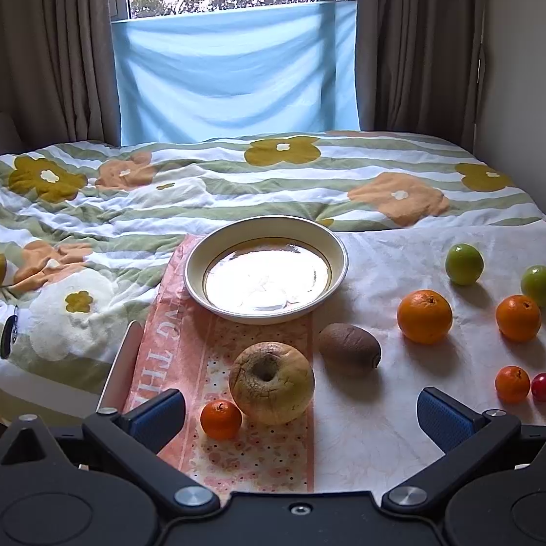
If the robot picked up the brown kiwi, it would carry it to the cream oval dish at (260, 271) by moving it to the left in the frame.
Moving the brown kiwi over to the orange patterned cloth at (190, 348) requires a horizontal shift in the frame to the left.
